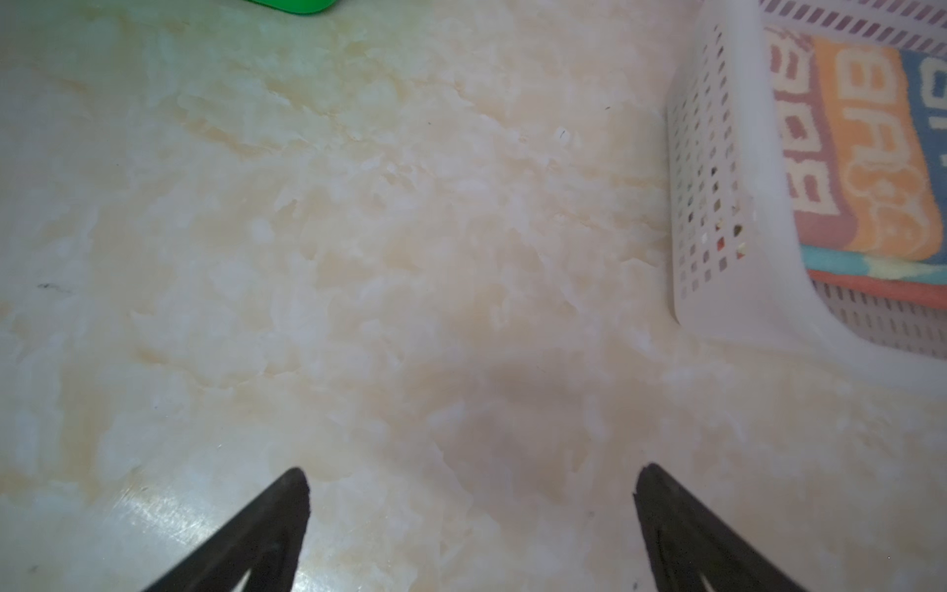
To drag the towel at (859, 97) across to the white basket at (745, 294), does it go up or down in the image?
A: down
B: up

A

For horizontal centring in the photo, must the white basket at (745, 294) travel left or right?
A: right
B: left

B

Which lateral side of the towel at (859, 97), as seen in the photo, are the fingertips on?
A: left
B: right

A

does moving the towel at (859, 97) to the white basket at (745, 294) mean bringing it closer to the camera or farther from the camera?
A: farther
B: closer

B

